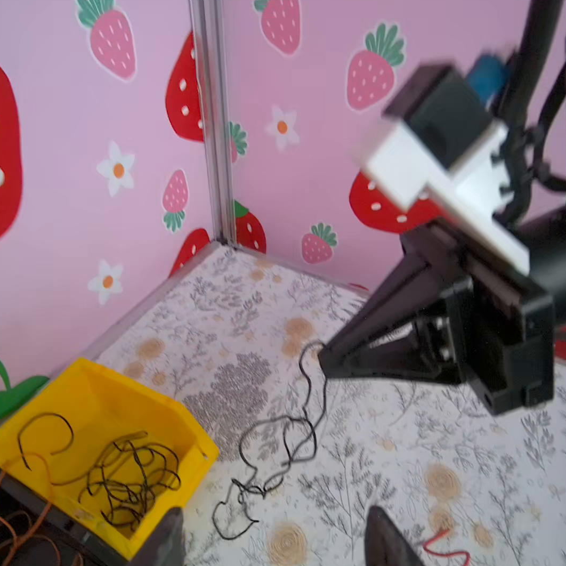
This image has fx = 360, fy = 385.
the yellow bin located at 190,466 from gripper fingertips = 292 mm
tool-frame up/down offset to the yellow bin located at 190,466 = down by 196 mm
